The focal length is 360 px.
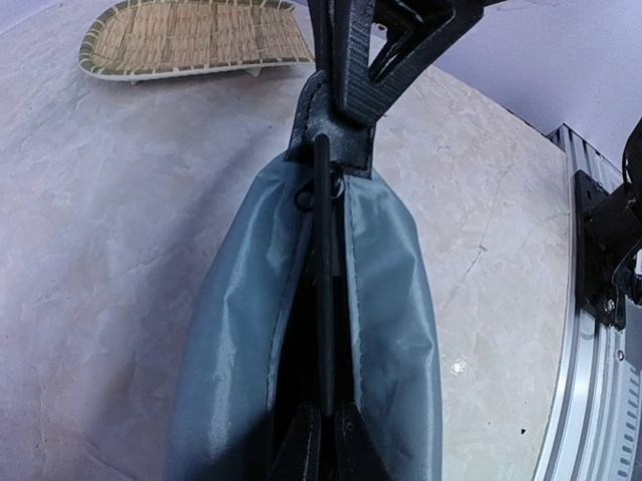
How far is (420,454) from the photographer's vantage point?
8.1 cm

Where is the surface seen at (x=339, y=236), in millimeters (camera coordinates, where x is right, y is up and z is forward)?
(5, 1, 109)

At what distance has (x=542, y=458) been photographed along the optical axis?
0.173m

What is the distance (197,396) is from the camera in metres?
0.081

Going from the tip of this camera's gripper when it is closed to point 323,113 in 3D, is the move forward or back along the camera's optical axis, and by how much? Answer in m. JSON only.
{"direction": "forward", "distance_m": 0.018}

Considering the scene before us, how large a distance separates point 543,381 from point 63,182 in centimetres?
36.0

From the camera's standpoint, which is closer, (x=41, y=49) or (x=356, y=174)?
(x=356, y=174)

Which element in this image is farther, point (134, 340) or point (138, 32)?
point (138, 32)

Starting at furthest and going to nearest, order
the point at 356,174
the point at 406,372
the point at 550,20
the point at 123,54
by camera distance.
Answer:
1. the point at 550,20
2. the point at 123,54
3. the point at 356,174
4. the point at 406,372

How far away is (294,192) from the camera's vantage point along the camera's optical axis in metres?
0.112

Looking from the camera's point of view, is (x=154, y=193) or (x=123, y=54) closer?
(x=154, y=193)

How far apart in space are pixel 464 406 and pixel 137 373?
183mm

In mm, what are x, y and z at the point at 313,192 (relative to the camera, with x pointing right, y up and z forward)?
(-3, 15, 112)

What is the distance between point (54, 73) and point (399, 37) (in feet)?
1.062

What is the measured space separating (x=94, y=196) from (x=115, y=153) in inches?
1.52

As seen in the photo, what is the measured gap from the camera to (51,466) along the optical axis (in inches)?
4.52

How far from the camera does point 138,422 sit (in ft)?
0.466

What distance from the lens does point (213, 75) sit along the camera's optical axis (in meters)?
0.281

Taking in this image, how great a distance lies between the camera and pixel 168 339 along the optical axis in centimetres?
16.7

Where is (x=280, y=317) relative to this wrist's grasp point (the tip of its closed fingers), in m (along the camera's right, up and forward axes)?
(-0.013, 0.029, 0.007)

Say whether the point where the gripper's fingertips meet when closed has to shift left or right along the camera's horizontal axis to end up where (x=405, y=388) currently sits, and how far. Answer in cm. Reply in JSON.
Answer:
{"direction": "right", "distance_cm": 2.2}

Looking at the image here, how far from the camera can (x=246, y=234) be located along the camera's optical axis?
104mm

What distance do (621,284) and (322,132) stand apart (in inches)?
12.77

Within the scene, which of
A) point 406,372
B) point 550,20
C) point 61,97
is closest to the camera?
point 406,372

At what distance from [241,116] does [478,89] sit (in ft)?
1.214

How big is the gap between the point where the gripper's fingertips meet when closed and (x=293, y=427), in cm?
1.8

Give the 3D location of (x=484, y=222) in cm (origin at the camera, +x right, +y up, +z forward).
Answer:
(12.9, 1.5, 26.4)
